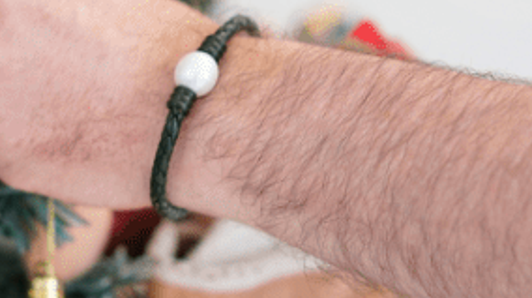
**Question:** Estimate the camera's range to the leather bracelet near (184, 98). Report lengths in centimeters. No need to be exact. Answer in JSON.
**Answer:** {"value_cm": 43}

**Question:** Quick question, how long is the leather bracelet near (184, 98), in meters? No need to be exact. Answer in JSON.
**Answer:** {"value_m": 0.07}

